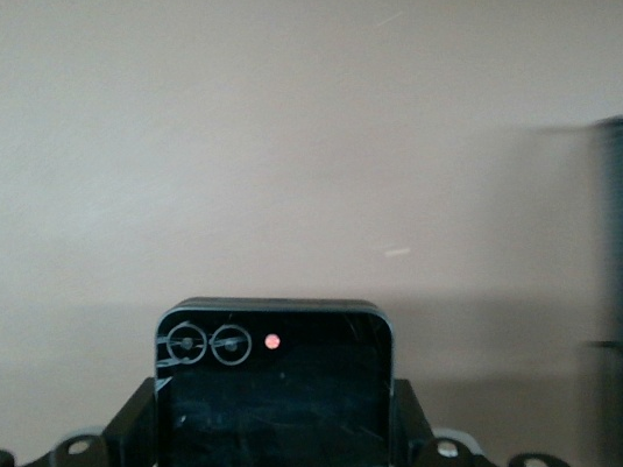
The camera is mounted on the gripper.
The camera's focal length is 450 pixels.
Which is the more faraway one, point 613,78 or the small black phone @ 274,411? -> point 613,78
Let me know the depth of point 37,320. (in centimeters) -> 25.5
In three-dimensional space, how far apart are point 354,184 and point 498,96? (in centimeters) -> 10.5
Say the depth of point 381,355. (in centimeters) -> 13.9
I'd like the distance from the camera to point 498,96. (in centimeters) -> 27.3
Checking: how far is point 354,184 from my camera right now? (in centimeters) -> 26.6
Where along the depth axis is point 450,391, counting from the camera? (in centimeters) -> 26.6
Roughly how far is the small black phone @ 274,411 from point 450,391 in the actual scene? (in centimeters) -> 16.2
